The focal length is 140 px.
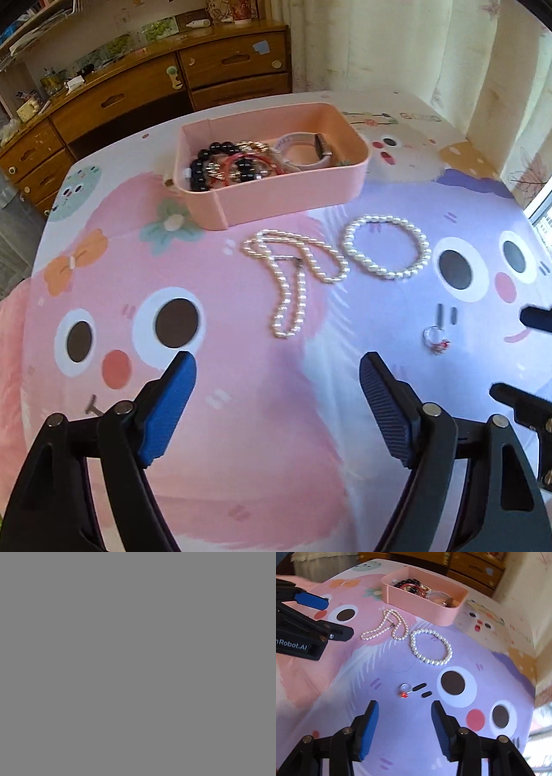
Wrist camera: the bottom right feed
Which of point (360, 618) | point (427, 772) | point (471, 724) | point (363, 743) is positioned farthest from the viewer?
point (360, 618)

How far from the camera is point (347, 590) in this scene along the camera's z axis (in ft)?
1.01

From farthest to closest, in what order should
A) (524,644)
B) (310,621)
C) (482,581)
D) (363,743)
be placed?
1. (482,581)
2. (524,644)
3. (310,621)
4. (363,743)

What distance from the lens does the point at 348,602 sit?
0.28 m

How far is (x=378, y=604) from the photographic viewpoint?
27.9cm

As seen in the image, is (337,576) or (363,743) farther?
(337,576)

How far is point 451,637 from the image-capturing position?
25.0 centimetres

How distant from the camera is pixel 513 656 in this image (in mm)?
252

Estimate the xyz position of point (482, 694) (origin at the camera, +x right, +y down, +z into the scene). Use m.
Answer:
(0.108, 0.047, 0.198)

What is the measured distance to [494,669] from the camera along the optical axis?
0.23 metres

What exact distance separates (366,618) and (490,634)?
26.4 cm

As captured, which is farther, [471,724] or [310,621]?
[471,724]

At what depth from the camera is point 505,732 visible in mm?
168

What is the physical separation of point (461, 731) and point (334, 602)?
35.4 cm

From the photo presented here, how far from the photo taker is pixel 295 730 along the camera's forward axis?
0.429 ft

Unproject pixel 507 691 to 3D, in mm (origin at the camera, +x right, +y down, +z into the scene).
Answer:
(168, 48, 205)

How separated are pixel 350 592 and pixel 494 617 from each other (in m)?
0.38

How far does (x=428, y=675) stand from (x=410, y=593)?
0.494 ft

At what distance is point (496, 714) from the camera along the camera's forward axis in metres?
0.18

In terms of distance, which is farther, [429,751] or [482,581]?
[482,581]

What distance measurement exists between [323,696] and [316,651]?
10.9 centimetres

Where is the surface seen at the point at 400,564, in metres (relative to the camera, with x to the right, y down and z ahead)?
(-0.046, -0.375, 0.429)

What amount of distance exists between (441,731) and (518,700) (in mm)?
211
